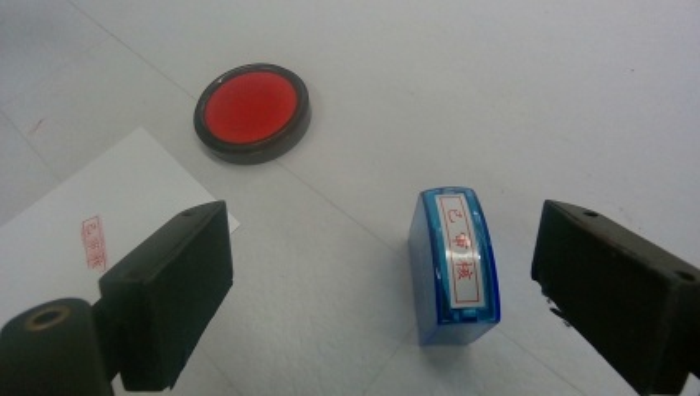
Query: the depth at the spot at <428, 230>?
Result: 11.9 cm
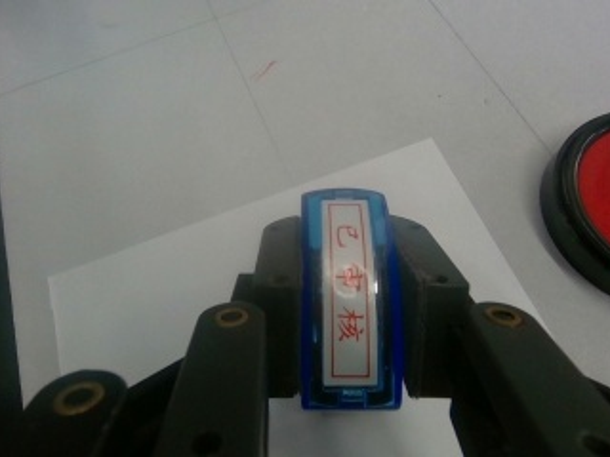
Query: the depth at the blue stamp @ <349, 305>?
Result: 7.1 cm
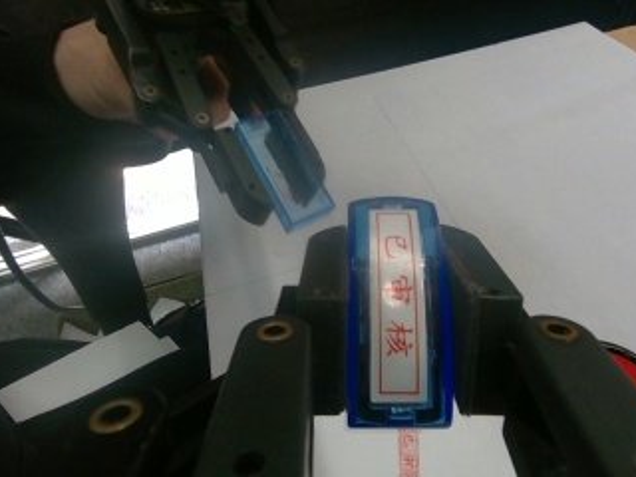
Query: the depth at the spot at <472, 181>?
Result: 36.0 cm
